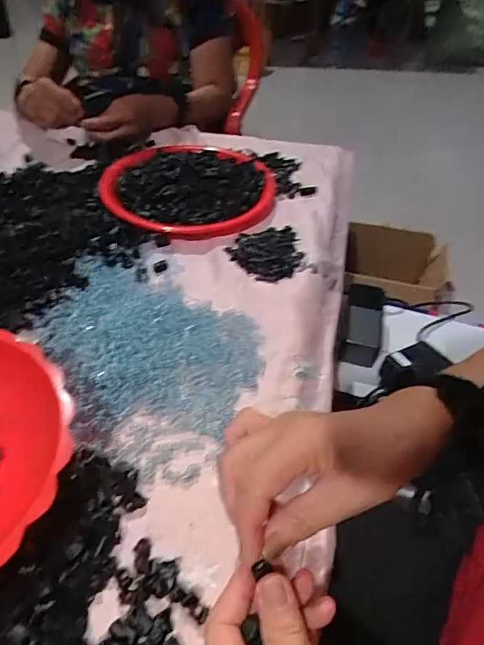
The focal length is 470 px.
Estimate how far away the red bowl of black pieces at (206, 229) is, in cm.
71.8
